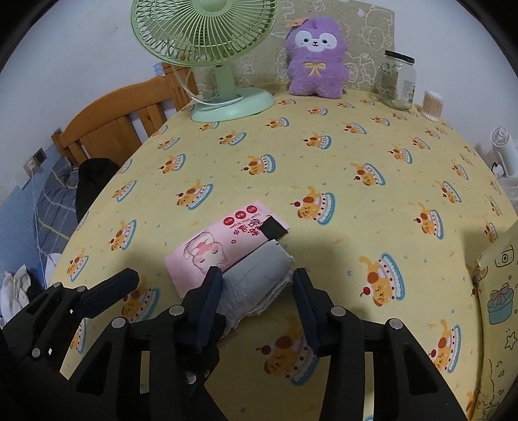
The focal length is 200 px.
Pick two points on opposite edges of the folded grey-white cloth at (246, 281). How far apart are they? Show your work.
True span ≈ 3.3 cm
Edges: (235, 265), (266, 308)
Span in the image = sqrt((266 - 235)^2 + (308 - 265)^2) = 53 px
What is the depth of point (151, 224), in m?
0.18
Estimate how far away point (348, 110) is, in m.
0.30
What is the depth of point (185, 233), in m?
0.16
